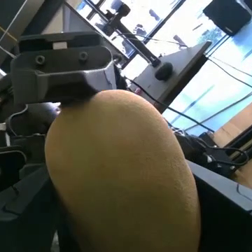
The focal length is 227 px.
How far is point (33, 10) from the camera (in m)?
3.287
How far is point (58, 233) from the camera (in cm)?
8.9
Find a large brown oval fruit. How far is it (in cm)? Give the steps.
Pixel: (124, 168)
Endpoints: (61, 202), (184, 157)
Span in pixels = √((184 − 61)² + (202 − 157)²) = 131 px
True span ≈ 4.5 cm
Depth = focal length × true span ÷ span in pixels = 227 × 4.5 ÷ 131 = 7.8 cm
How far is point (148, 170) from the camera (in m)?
0.072
